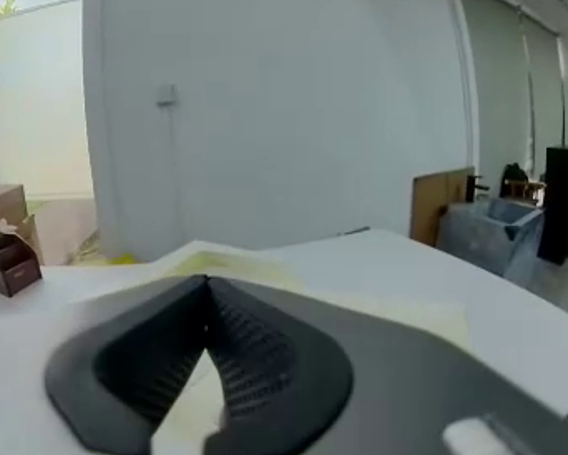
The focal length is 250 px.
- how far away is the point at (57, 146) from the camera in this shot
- From the lens, the point at (57, 146) is about 39 inches away.
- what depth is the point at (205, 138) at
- The point at (205, 138) lies at roughly 40 inches from the camera.
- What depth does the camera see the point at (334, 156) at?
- Seen from the camera, the point at (334, 156) lies at a depth of 50 inches.
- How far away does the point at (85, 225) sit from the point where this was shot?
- The distance from the camera to the point at (85, 225) comes out to 48 inches.
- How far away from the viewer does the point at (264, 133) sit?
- The range from the camera to the point at (264, 133) is 43 inches.
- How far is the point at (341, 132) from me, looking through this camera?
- Seen from the camera, the point at (341, 132) lies at a depth of 48 inches.
